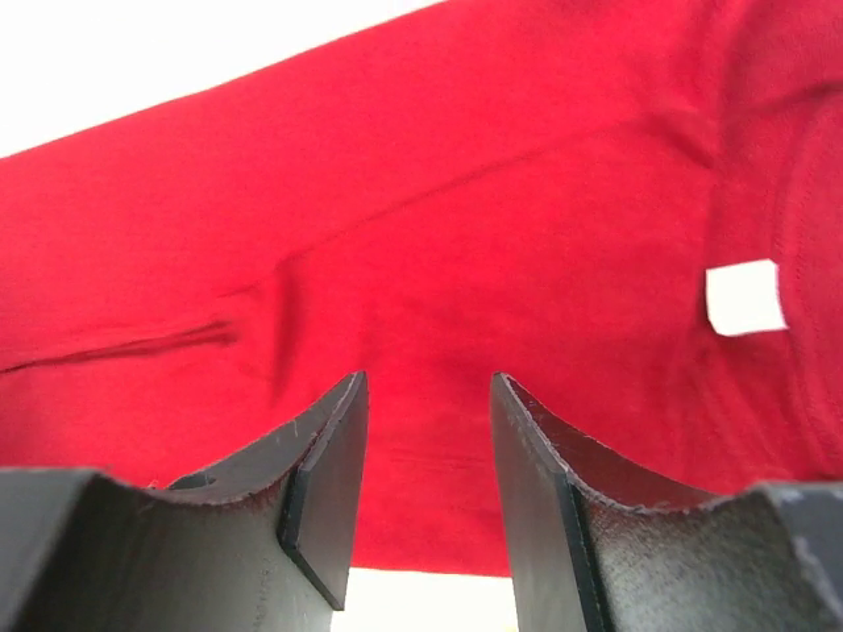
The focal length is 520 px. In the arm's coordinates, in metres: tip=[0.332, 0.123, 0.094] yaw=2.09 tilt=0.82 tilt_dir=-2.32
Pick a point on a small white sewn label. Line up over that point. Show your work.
Small white sewn label: at (742, 290)
Where the gripper would land: (485, 347)
Gap right in the image ≈ 0.097 m
Gap up in the image ≈ 0.026 m
Image right, in the arm's axes = (cos(yaw), sin(yaw)) = (cos(2.09), sin(2.09)) = (-0.496, 0.868)
Image up, in the arm's axes = (-sin(yaw), cos(yaw)) = (-0.868, -0.496)
Move = gap right · image right + gap up · image up = 0.097 · (-0.496, 0.868) + 0.026 · (-0.868, -0.496) = (-0.071, 0.071) m
Goal = tip + move = (0.332, 0.123) + (-0.071, 0.071) = (0.261, 0.194) m
Length of the move = √((-0.071)² + 0.071²) = 0.100 m
Lined up before moving (within 0.02 m)? 0.100 ≥ 0.02, so no
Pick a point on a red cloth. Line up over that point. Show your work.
Red cloth: at (472, 190)
Where the gripper would land: (485, 347)
Gap right in the image ≈ -0.006 m
Gap up in the image ≈ 0.067 m
Image right, in the arm's axes = (cos(yaw), sin(yaw)) = (cos(2.09), sin(2.09)) = (-0.496, 0.868)
Image up, in the arm's axes = (-sin(yaw), cos(yaw)) = (-0.868, -0.496)
Move = gap right · image right + gap up · image up = -0.006 · (-0.496, 0.868) + 0.067 · (-0.868, -0.496) = (-0.055, -0.038) m
Goal = tip + move = (0.332, 0.123) + (-0.055, -0.038) = (0.277, 0.085) m
Length of the move = √((-0.055)² + (-0.038)²) = 0.067 m
Lined up before moving (within 0.02 m)? 0.067 ≥ 0.02, so no
